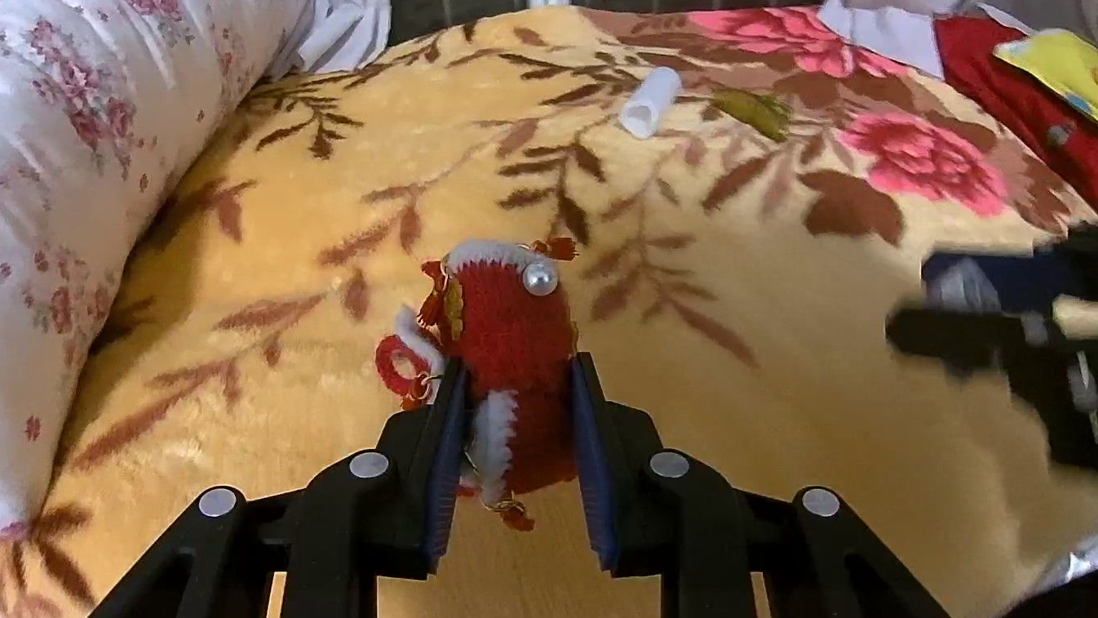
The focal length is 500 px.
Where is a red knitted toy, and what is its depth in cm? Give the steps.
Position in the image: (498, 304)
Opposite edges: (475, 241), (475, 492)
Apparent size = 492 - 241 = 251 px
Actual size ≈ 6.0 cm
Distance from the camera = focal length * actual size / apparent size = 500 * 6.0 / 251 = 12.0 cm
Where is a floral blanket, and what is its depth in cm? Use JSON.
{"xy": [742, 268], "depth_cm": 26.3}
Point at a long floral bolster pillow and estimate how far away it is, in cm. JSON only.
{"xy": [143, 2], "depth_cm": 23.7}
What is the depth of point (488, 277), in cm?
11.4
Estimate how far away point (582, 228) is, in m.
0.294
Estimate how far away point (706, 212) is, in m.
0.305
